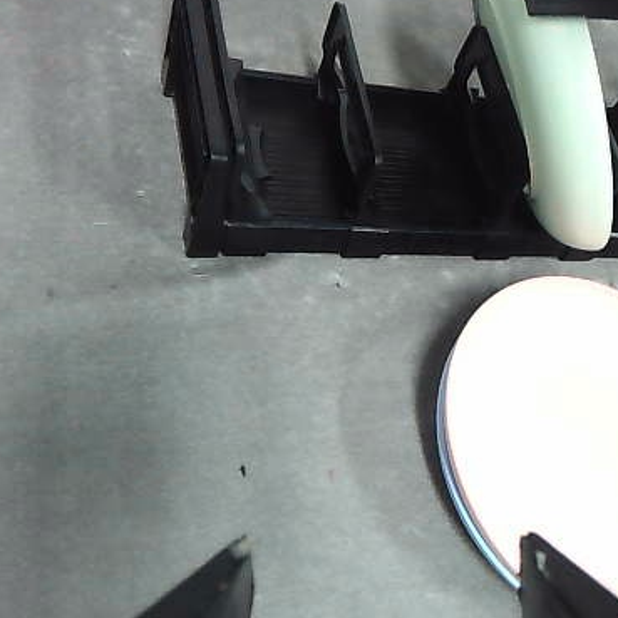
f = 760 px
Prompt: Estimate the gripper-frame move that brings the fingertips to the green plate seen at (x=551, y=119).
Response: Right: 7.5 centimetres, then up: 5.9 centimetres, then forward: 26.6 centimetres.

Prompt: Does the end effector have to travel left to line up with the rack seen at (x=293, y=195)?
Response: Yes.

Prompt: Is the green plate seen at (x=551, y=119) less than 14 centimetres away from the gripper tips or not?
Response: No.

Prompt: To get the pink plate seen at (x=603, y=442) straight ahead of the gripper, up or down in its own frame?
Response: Down.

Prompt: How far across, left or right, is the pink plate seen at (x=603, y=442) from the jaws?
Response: Right: 12.4 centimetres.

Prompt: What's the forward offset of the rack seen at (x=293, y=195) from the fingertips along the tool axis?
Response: 33.2 centimetres.

